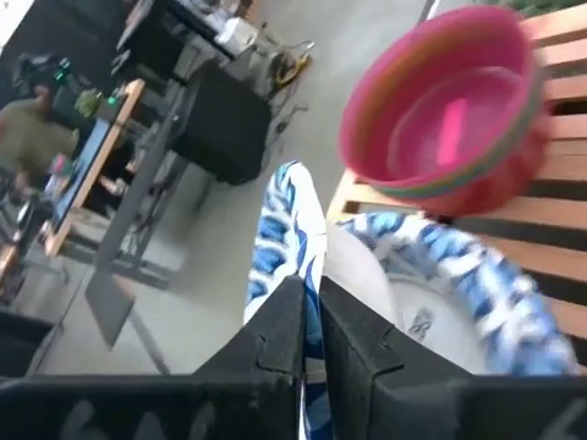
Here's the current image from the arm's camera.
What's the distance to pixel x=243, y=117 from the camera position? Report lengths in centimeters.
257.3
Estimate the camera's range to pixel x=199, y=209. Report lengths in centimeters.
287.6
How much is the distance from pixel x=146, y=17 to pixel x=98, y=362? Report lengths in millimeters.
2673
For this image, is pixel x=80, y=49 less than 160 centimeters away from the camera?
No
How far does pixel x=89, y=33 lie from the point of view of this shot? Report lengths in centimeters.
311.1
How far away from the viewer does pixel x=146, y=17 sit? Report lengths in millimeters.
2825
